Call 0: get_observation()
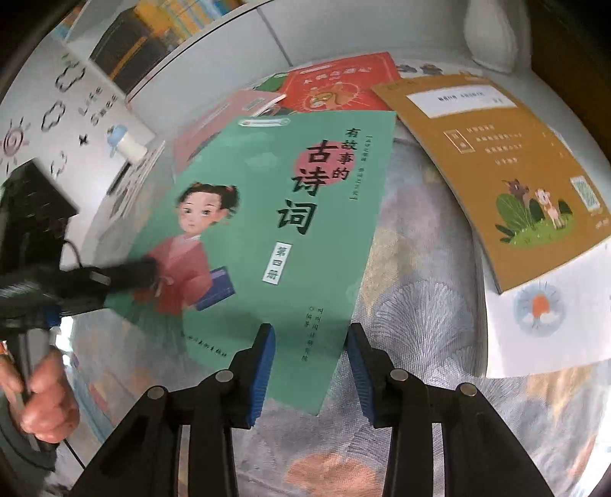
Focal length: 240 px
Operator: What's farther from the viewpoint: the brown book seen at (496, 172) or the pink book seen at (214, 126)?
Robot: pink book
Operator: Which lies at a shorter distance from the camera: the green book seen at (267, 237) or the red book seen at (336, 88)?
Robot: green book
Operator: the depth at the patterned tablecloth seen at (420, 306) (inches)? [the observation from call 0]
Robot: 4.3
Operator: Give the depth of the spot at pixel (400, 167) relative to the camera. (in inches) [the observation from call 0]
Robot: 5.6
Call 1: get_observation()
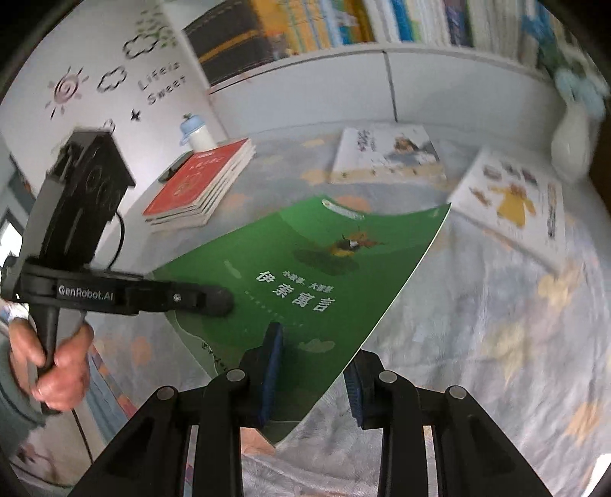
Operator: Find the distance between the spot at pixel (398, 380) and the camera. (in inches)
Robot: 2.9
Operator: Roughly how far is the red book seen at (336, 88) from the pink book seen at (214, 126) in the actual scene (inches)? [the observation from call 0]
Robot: 8.8
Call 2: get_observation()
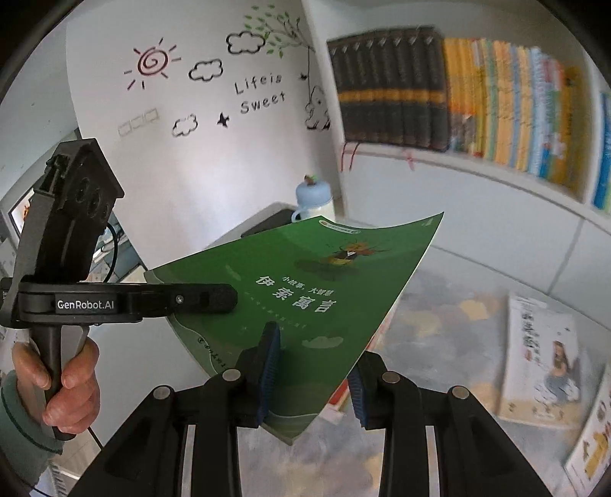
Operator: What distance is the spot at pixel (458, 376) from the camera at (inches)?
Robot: 8.8
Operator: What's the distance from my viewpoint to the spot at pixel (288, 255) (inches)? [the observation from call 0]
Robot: 5.9
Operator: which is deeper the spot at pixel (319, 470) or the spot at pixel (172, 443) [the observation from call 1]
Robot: spot at pixel (319, 470)
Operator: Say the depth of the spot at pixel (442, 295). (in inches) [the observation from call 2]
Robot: 12.8
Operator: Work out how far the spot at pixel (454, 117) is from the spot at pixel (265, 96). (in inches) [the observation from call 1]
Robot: 17.4
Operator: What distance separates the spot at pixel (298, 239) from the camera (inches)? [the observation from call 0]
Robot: 5.9
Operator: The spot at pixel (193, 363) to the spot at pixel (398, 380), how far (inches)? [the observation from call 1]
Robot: 8.3
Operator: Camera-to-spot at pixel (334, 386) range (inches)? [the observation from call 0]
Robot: 4.5
